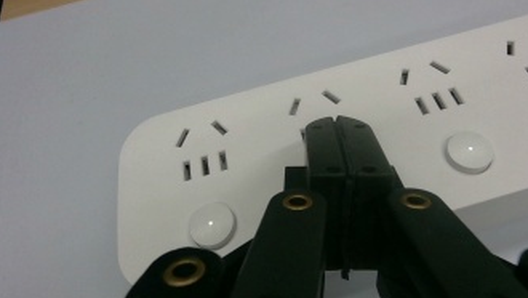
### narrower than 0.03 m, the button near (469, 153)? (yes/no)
yes

